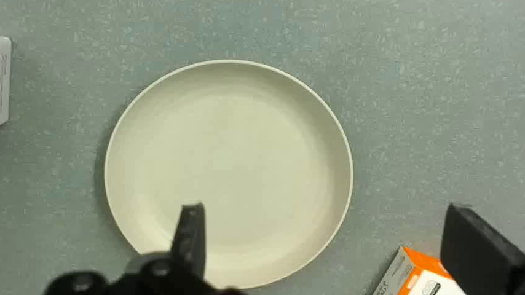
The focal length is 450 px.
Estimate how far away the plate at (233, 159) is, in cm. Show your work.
Actual size: about 25.3 cm
Opposite edges: (116, 122), (344, 218)
Size in pixels = sqrt((344 - 116)^2 + (218 - 122)^2) = 247 px
Distance = focal length * actual size / size in pixels = 450 * 25.3 / 247 = 46.1 cm
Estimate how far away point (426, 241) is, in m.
0.518
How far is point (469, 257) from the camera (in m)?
0.142
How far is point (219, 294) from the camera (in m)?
0.097
